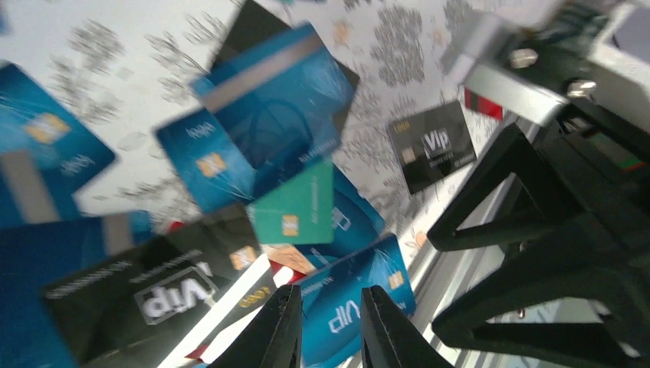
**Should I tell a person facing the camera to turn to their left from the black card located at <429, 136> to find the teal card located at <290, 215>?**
no

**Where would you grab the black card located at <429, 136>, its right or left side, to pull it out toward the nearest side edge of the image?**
right

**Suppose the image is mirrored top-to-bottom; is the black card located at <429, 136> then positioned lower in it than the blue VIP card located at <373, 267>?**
yes

